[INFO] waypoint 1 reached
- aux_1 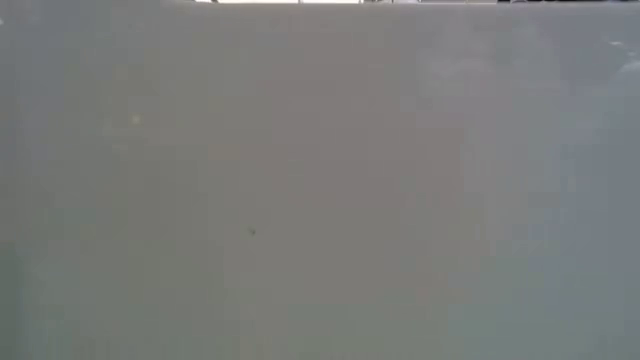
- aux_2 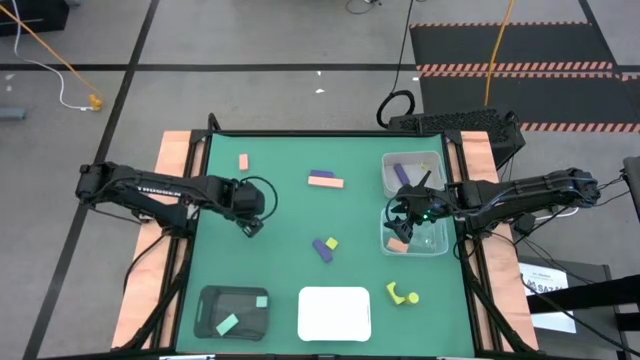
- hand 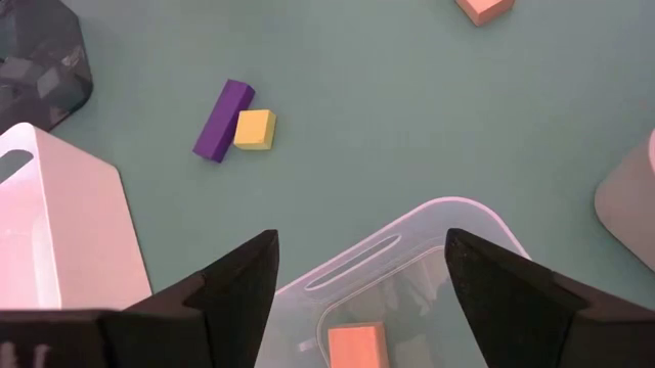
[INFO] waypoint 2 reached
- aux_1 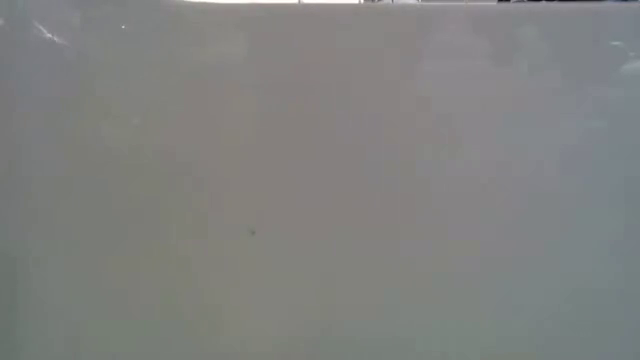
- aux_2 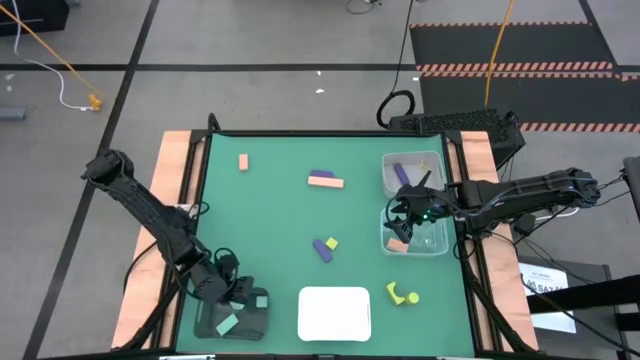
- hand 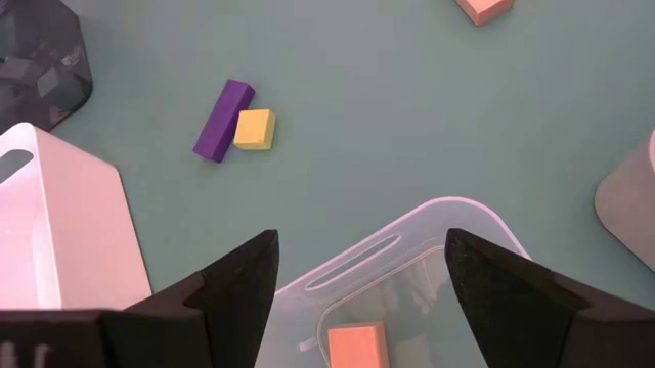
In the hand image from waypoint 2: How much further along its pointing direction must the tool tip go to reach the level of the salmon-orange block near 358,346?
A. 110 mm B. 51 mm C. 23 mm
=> B. 51 mm
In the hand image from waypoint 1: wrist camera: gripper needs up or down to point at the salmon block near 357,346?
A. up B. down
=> B. down
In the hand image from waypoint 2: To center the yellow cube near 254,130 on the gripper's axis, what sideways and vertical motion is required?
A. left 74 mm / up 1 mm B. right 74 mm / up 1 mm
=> A. left 74 mm / up 1 mm
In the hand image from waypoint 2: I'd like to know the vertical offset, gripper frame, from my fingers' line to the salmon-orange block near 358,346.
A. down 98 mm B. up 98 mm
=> A. down 98 mm
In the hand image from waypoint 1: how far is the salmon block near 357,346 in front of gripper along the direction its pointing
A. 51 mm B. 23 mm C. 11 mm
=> A. 51 mm
